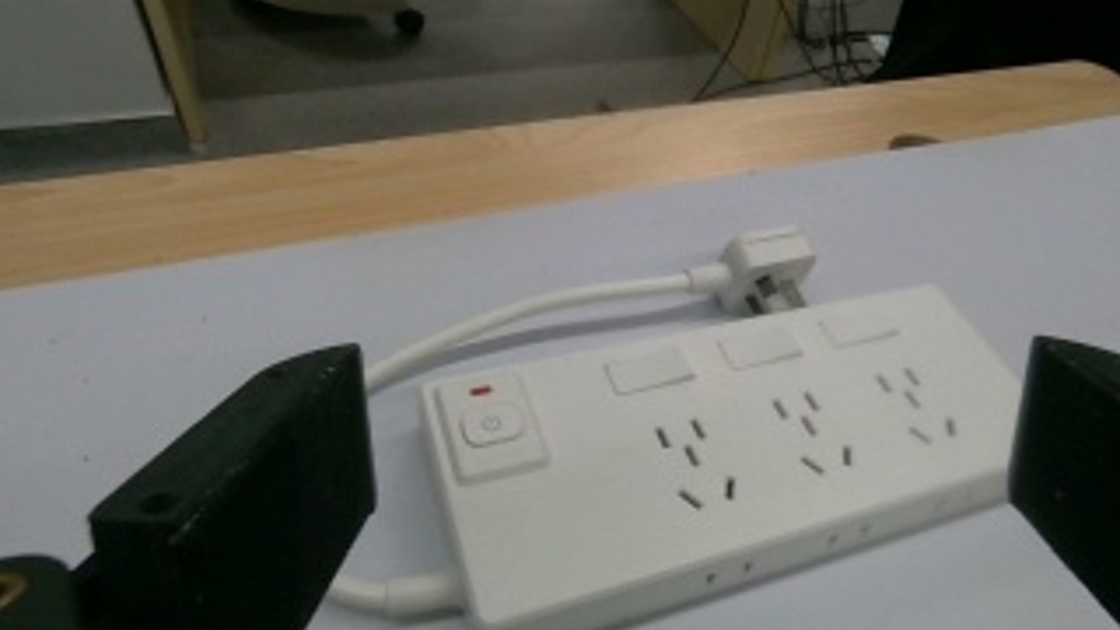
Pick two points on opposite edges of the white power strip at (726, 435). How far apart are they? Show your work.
Physical span ≈ 8.8 cm
Opposite edges: (703, 330), (758, 576)
Span in the image = √((758 − 703)² + (576 − 330)²) = 252 px
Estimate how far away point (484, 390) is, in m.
0.248
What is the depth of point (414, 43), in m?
1.704
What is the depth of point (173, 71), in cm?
126.4
